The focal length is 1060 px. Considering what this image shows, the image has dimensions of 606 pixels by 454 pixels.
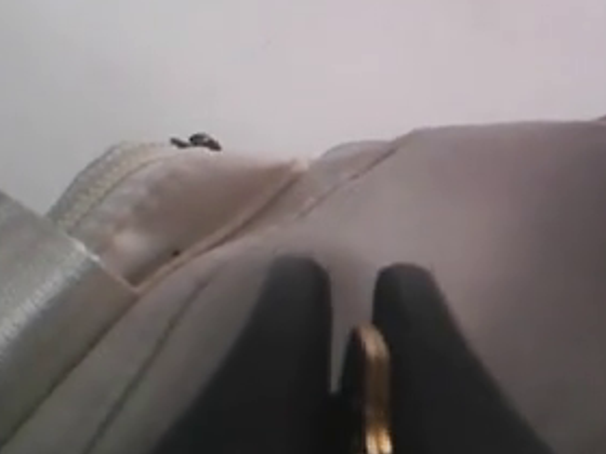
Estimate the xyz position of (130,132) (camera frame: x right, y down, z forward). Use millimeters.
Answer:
(-51, -28, 319)

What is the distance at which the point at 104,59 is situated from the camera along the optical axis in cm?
32.5

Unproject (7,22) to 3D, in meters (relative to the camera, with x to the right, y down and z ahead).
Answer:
(-0.089, -0.062, 0.323)

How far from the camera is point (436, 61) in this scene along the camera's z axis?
0.340m

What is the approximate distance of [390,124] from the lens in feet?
1.091

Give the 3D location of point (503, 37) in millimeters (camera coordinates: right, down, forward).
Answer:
(66, -62, 346)

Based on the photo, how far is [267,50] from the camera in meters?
0.333

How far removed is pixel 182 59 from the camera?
0.328 metres

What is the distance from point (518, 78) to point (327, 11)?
6.6 centimetres

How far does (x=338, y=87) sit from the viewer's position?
0.333 metres

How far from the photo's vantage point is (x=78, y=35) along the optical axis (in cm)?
32.6

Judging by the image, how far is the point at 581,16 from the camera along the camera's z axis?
352mm

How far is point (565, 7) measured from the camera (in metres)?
0.352
